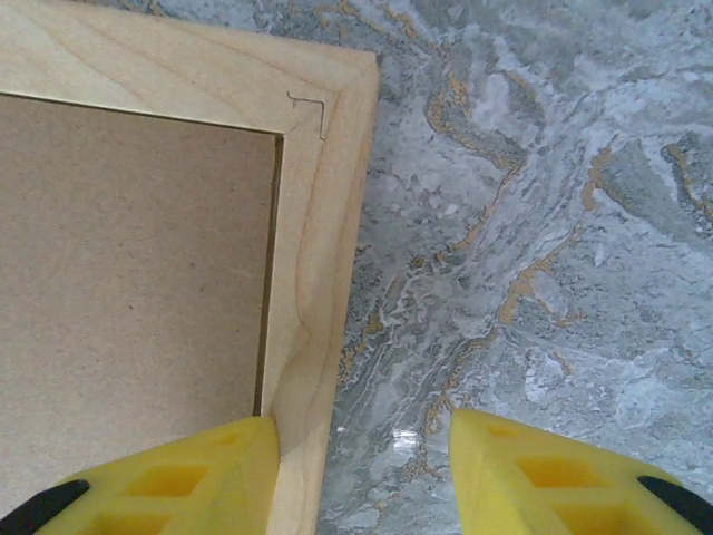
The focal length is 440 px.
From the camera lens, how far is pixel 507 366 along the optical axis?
0.109 m

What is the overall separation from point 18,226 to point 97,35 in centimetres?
4.0

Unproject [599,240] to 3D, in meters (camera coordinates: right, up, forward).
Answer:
(0.057, 0.007, 0.101)

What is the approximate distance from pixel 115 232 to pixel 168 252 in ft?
0.036

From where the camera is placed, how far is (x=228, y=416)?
0.100m

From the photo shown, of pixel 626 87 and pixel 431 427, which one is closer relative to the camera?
pixel 626 87

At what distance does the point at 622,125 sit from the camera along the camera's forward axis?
0.093 m

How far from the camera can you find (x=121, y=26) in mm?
75

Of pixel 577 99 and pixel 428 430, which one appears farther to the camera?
pixel 428 430

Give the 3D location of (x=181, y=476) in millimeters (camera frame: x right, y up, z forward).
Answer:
(-30, -35, 72)

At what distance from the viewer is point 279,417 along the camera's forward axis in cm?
9.8

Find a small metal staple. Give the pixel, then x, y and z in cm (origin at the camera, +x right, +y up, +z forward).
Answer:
(322, 116), at (-0.7, 2.9, 8.2)

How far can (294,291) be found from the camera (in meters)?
0.091

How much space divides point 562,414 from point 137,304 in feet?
0.354

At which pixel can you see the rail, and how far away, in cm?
(323, 223), 8.7 cm

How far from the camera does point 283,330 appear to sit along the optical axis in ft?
0.306

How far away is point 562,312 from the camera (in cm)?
10.6

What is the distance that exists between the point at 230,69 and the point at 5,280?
0.206 feet
